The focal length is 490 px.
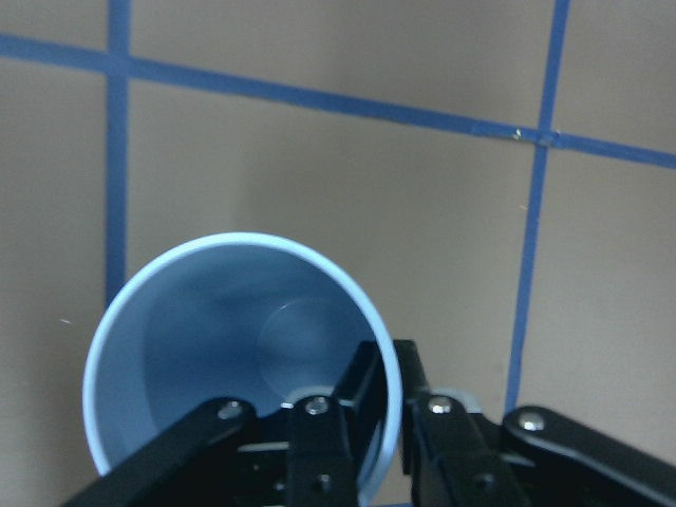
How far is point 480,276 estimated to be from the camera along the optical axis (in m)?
0.30

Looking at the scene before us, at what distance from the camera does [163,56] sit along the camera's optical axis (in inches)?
9.35

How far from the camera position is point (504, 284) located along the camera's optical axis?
310 millimetres

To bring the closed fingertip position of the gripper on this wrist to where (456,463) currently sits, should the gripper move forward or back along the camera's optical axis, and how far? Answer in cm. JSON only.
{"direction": "back", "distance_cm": 7.3}

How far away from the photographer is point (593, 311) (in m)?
0.33

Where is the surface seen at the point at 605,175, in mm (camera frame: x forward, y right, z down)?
(323, 170, -50)

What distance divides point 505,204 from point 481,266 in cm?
4.1

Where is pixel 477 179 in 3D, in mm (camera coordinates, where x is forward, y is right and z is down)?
(295, 79, -44)

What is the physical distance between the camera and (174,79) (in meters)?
0.24

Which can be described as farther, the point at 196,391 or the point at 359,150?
the point at 359,150

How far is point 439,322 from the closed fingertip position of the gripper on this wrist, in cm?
14.7

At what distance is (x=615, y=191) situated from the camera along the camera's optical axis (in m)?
0.33

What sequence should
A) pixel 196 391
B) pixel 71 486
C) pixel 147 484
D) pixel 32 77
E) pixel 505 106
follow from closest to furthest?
pixel 147 484 < pixel 196 391 < pixel 32 77 < pixel 71 486 < pixel 505 106

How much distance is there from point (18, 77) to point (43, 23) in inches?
1.06

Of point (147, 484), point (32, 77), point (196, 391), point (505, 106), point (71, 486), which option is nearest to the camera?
point (147, 484)

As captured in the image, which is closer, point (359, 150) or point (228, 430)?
point (228, 430)

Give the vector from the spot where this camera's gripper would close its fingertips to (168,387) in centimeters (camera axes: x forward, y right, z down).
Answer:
(1.9, -7.6, 1.0)

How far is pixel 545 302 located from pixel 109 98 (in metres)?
0.28

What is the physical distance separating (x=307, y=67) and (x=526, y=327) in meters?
0.21

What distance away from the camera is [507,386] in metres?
0.32

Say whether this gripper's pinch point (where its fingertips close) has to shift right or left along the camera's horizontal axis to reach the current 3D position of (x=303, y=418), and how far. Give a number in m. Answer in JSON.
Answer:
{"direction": "left", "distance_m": 0.021}

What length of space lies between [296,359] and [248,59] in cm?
15.1

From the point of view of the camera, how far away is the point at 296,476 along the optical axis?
3.29 inches

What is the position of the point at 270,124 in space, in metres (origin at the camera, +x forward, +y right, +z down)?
(0.256, -0.039, -0.066)

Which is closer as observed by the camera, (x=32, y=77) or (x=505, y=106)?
(x=32, y=77)

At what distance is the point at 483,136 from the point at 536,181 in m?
0.05

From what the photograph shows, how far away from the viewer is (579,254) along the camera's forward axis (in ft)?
1.06
